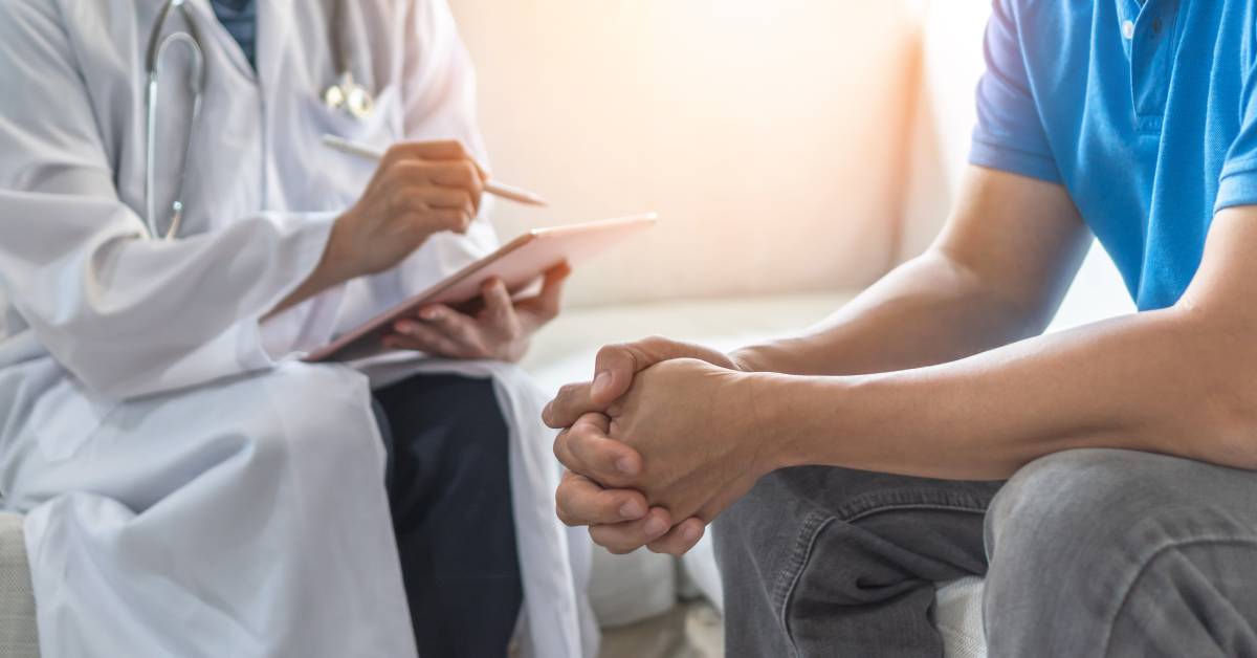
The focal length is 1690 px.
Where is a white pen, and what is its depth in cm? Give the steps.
Pixel: (378, 155)
Endpoints: (323, 139), (545, 202)
Span in the image = sqrt((545 - 323)**2 + (202 - 139)**2) = 231 px
Real span ~ 14.5 cm
Distance = focal length * real span / span in the image = 1690 * 14.5 / 231 = 106.1 cm
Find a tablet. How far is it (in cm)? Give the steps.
Pixel: (499, 265)
Endpoints: (306, 358), (653, 213)
Span in the image = sqrt((653 - 306)**2 + (358 - 213)**2) = 376 px
Real span ~ 22.9 cm
Distance = focal length * real span / span in the image = 1690 * 22.9 / 376 = 102.9 cm
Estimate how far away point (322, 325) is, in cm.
113.1
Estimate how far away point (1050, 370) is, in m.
0.745
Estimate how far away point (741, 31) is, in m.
1.450
